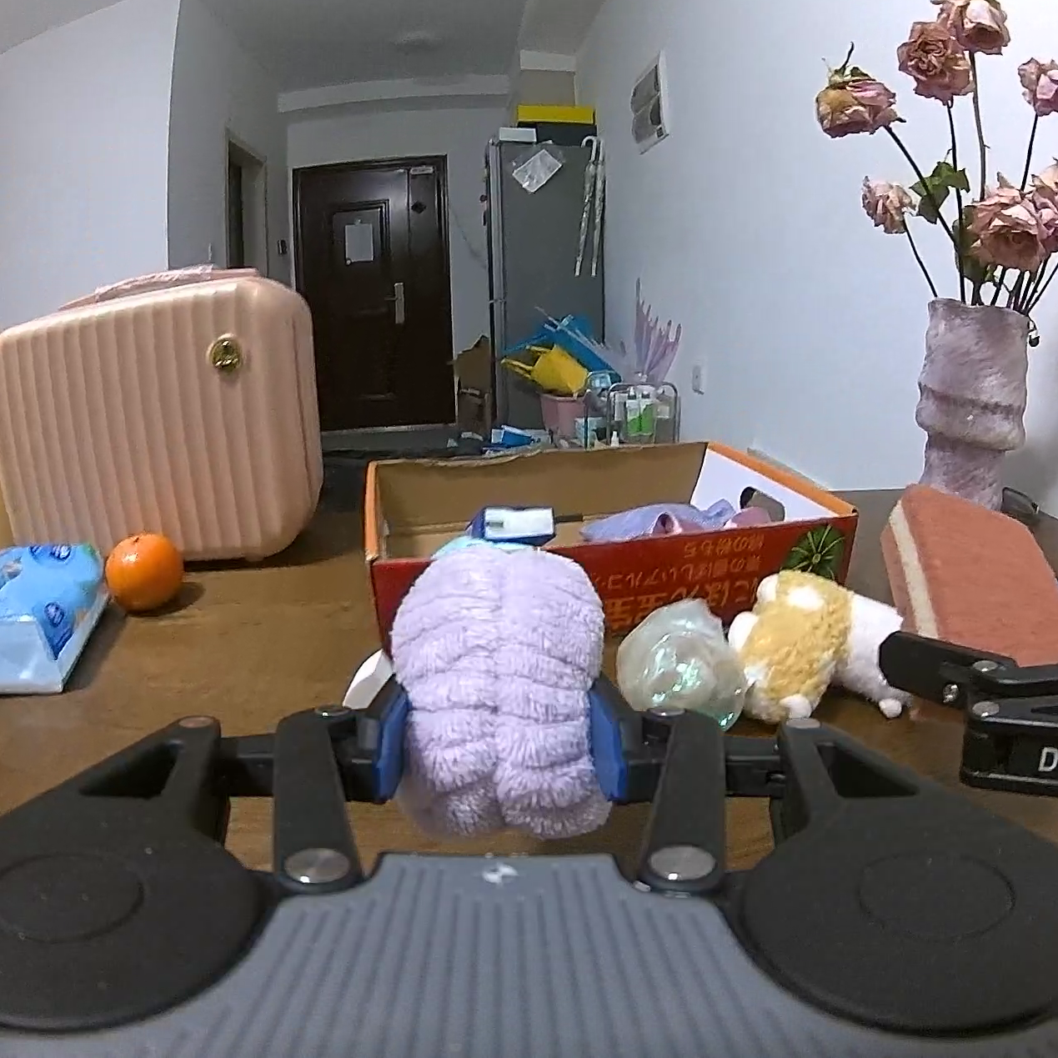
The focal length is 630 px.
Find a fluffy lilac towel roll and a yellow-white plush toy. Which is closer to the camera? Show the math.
Fluffy lilac towel roll: pixel (497, 683), depth ≈ 13.0 cm
Yellow-white plush toy: pixel (805, 641), depth ≈ 27.8 cm
Compare the depths: 13.0 < 27.8
Closer to the camera: fluffy lilac towel roll
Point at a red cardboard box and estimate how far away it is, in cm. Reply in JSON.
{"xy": [672, 558], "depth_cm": 36.1}
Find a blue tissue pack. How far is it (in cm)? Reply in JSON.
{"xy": [17, 616], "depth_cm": 29.7}
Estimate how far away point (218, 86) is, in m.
2.47
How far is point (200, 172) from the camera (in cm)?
247.1
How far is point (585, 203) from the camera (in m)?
2.76
